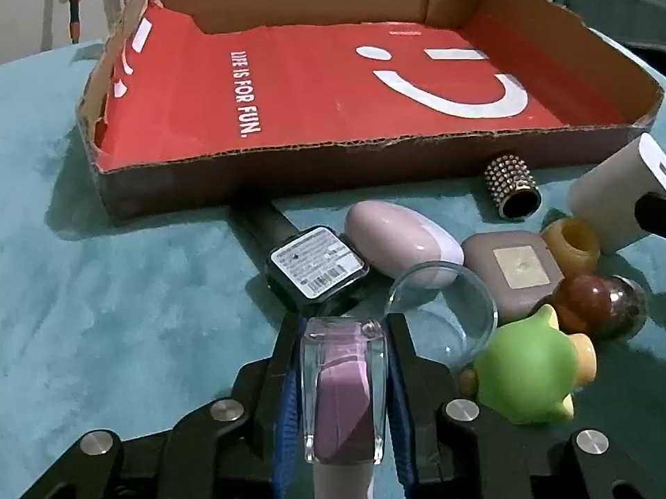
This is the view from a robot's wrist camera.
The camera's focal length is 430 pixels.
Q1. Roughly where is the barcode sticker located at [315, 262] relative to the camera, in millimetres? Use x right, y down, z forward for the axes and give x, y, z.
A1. (-10, 18, 173)

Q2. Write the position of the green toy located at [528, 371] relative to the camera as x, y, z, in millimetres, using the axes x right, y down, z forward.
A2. (64, 53, 131)

